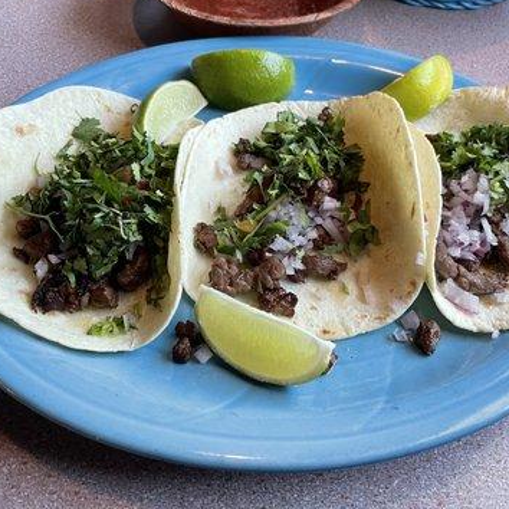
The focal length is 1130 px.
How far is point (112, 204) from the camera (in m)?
0.51
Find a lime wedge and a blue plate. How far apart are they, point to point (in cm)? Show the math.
Lime wedge: pixel (260, 341), depth: about 47.1 cm
Blue plate: pixel (236, 406), depth: about 46.3 cm
Difference across the image: about 2.8 cm
Depth difference = 47.1 - 46.3 = 0.8 cm
Distance = sqrt(difference across the image^2 + depth difference^2) = sqrt(2.8^2 + 0.8^2) = 2.9 cm
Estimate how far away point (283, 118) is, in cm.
57.4
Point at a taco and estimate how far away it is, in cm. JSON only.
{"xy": [63, 219], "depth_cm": 51.1}
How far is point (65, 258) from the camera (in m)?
0.51
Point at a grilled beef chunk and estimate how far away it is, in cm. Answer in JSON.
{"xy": [468, 275], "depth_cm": 52.6}
